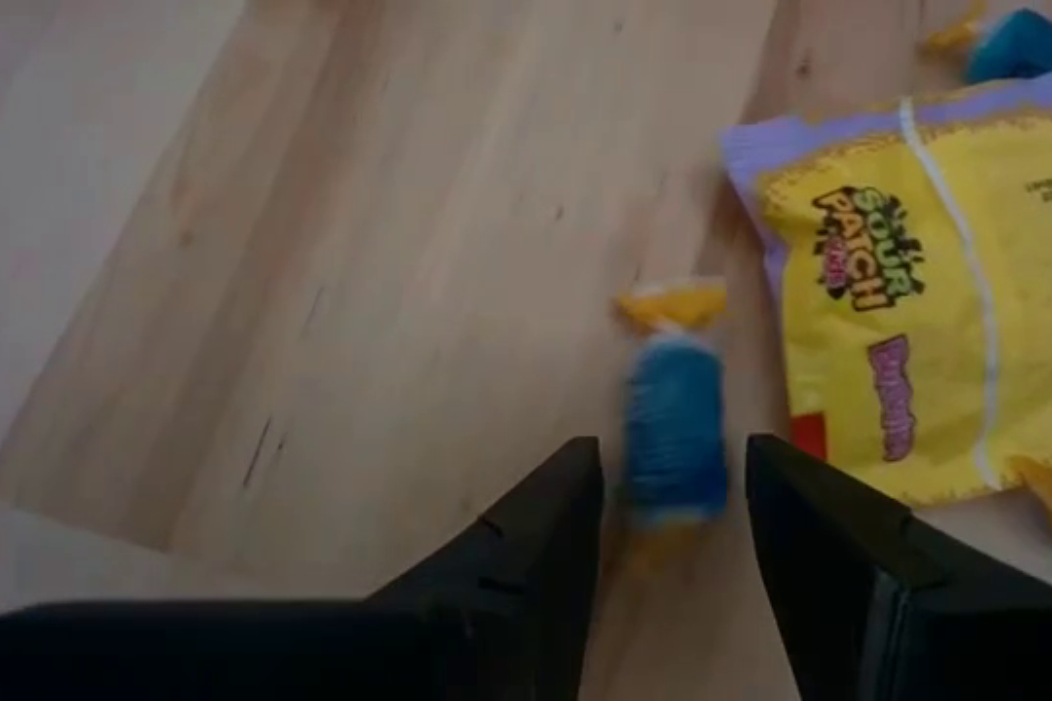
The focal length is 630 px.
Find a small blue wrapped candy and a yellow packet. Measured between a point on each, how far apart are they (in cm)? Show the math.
Small blue wrapped candy: pixel (675, 421), depth ≈ 10.6 cm
Yellow packet: pixel (953, 293), depth ≈ 11.2 cm
Difference in the image plane ≈ 5.5 cm
Depth difference = 11.2 − 10.6 = 0.6 cm
Total distance = √(difference in the image plane² + depth difference²) = √(5.5² + 0.6²) = 5.5 cm
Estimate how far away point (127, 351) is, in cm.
9.8
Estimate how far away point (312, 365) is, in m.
0.102
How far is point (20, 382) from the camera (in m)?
0.094
